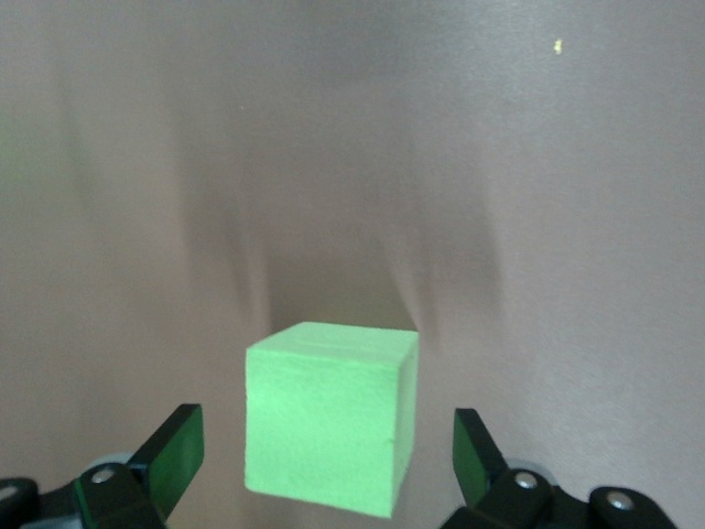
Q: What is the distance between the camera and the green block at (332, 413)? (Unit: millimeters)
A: About 158 mm.
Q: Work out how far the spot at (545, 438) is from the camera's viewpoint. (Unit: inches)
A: The depth is 7.7 in.
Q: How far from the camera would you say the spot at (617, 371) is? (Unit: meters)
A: 0.185 m.
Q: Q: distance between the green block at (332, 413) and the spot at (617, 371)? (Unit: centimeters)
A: My estimate is 12.7 cm.
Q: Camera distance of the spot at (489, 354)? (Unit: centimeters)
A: Maybe 19.9 cm.
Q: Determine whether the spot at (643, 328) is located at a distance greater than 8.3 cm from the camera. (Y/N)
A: Y
